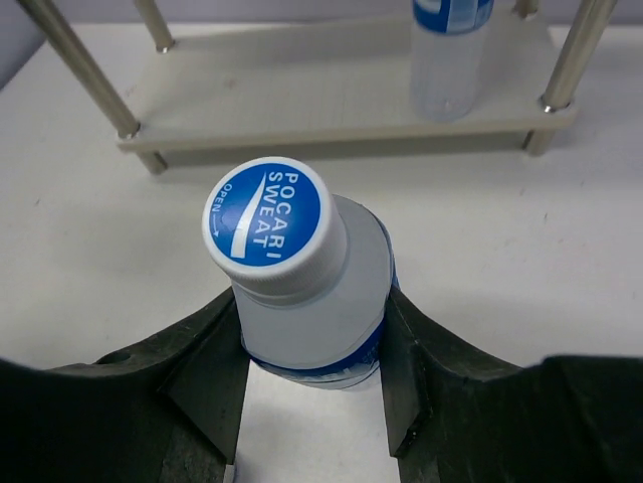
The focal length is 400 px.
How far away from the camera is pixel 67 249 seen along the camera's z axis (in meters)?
0.46

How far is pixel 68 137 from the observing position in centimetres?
56.7

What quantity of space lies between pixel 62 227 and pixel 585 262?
1.914ft

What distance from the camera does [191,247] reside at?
0.44 metres

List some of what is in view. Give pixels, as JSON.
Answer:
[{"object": "clear water bottle", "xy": [300, 282]}]

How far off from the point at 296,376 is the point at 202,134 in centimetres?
37.5

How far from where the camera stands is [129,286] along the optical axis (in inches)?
16.77

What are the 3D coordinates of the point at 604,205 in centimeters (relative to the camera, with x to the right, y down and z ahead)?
(28.0, -3.4, 39.8)

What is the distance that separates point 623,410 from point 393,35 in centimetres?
52.3

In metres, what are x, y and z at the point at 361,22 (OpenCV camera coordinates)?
(0.040, -0.278, 0.502)

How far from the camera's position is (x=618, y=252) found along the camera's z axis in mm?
372

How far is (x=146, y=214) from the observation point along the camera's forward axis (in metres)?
0.47

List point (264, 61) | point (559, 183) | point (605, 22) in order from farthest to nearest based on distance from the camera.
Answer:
point (264, 61) > point (559, 183) > point (605, 22)

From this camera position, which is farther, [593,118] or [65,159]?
[65,159]

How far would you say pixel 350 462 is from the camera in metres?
0.32

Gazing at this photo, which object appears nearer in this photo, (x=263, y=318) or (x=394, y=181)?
(x=263, y=318)

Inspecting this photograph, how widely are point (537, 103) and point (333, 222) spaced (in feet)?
1.28

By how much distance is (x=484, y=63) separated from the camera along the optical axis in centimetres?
43.1
